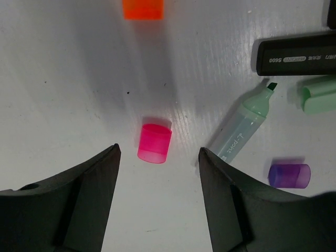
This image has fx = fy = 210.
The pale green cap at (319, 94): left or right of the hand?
right
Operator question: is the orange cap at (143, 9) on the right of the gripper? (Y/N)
N
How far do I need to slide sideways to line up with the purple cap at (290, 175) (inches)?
right 4.7
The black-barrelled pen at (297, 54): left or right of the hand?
right
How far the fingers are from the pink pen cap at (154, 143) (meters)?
0.024
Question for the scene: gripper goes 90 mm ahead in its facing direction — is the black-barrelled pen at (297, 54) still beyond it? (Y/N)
N
